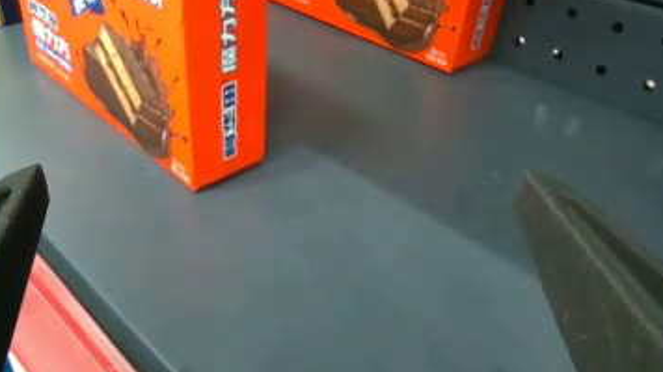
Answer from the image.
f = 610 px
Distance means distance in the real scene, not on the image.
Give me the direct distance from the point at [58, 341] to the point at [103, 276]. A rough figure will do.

3 cm

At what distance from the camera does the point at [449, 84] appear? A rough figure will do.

38 cm

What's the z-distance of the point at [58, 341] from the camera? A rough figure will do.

22 cm

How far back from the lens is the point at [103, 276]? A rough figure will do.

22 cm

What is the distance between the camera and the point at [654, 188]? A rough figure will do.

31 cm

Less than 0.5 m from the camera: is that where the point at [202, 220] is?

Yes

